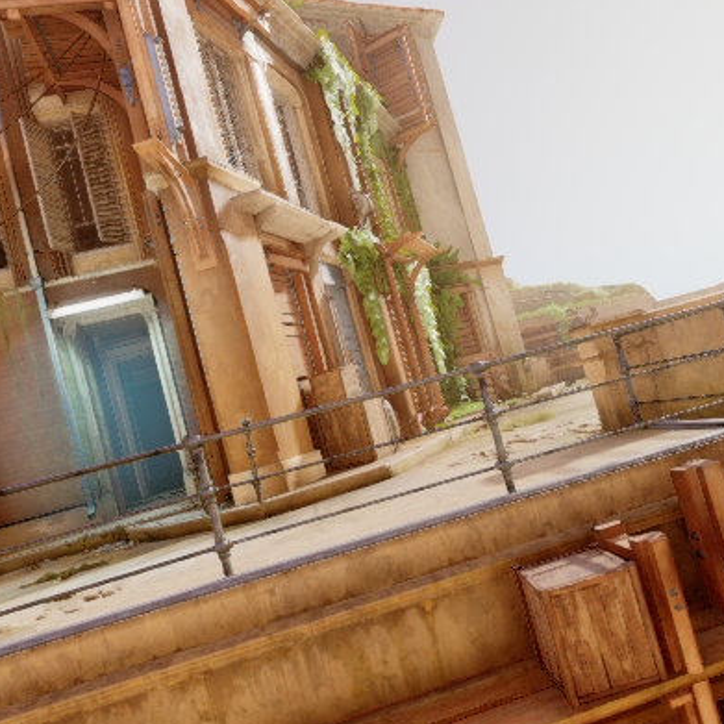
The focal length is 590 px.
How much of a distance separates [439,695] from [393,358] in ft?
31.5

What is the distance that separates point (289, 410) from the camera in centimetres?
837

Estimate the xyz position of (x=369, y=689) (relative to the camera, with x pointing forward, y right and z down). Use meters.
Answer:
(3.73, 0.05, 2.10)

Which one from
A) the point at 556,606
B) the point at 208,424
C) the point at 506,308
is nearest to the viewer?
the point at 556,606

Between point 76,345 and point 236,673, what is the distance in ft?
30.4

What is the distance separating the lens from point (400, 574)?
393cm

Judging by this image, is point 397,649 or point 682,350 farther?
point 682,350

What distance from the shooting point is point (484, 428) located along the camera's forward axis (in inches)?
447

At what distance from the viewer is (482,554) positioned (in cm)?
400

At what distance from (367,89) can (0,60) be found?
8.22m

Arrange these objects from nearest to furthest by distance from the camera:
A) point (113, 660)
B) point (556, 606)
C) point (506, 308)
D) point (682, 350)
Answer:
point (556, 606) < point (113, 660) < point (682, 350) < point (506, 308)

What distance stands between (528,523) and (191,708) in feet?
8.10

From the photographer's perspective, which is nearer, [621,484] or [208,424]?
[621,484]

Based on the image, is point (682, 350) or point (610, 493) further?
point (682, 350)

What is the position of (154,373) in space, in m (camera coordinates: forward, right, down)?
(18.73, -6.46, 0.37)

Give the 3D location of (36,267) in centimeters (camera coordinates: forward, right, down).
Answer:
(1098, -589, -170)

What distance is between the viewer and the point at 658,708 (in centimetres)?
357

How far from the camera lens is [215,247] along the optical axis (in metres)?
8.06

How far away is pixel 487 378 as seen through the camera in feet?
60.0

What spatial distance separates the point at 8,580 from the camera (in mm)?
7682

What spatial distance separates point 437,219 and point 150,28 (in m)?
11.9

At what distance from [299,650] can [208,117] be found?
25.2 ft

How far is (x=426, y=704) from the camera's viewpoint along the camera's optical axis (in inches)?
144
